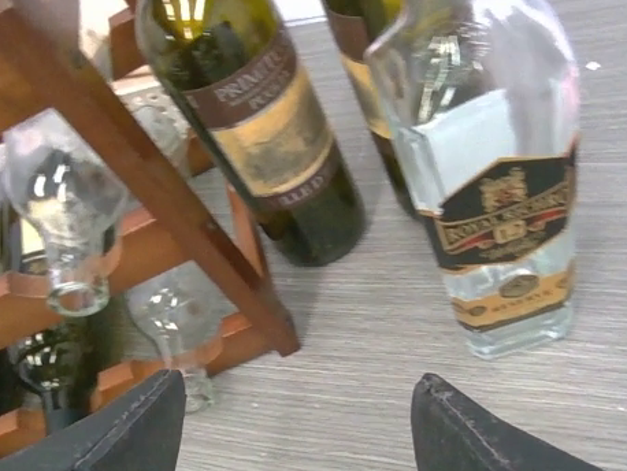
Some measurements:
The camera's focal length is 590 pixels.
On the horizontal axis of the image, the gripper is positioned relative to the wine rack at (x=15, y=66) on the right.
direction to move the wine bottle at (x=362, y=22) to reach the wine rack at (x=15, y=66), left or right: left
